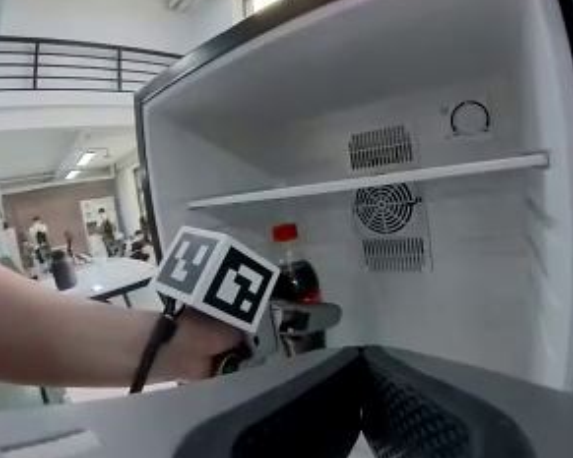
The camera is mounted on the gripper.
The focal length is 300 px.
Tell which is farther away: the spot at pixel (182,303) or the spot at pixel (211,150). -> The spot at pixel (211,150) is farther.
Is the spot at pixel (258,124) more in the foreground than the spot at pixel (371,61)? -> no
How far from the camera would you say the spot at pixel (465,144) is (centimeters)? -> Looks like 29.4 cm.
